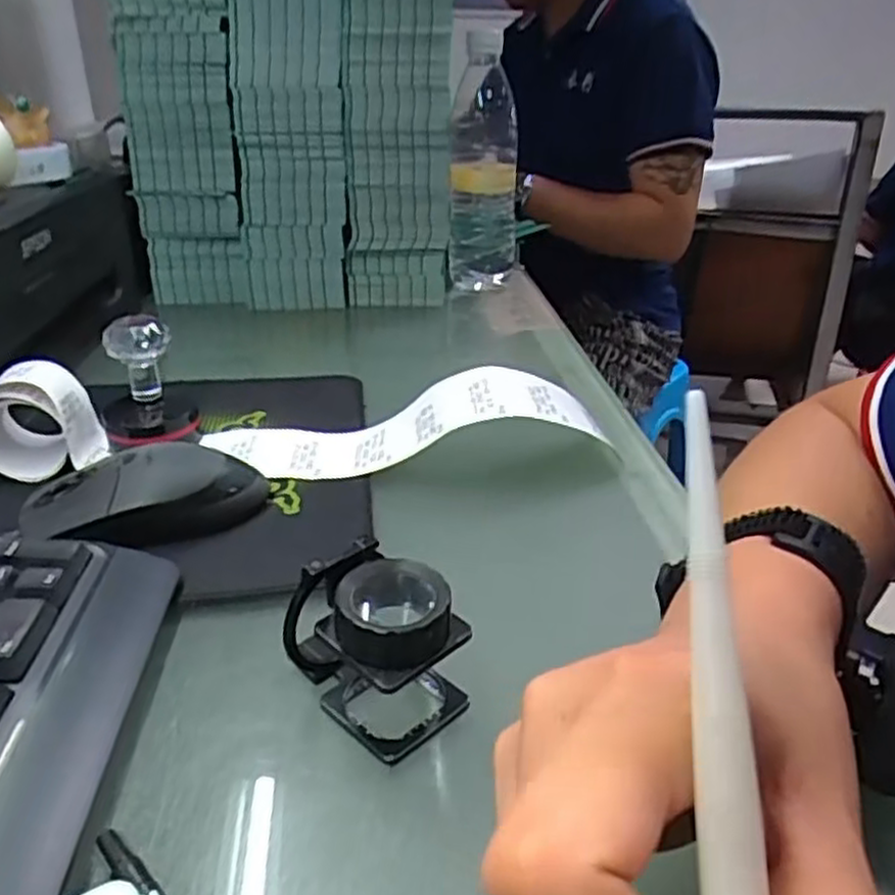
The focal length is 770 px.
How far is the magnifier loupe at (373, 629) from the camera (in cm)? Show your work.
Endpoints: (314, 561), (431, 737)
Actual span ≈ 7.5 cm
Span in the image = √((431 − 314)² + (737 − 561)²) = 211 px
Distance = focal length × actual span / span in the image = 770 × 7.5 / 211 = 27.4 cm
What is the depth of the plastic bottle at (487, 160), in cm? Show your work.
Endpoints: (484, 29), (481, 291)
Actual span ≈ 25.2 cm
Span in the image = √((484 − 481)² + (291 − 29)²) = 262 px
Distance = focal length × actual span / span in the image = 770 × 25.2 / 262 = 74.1 cm
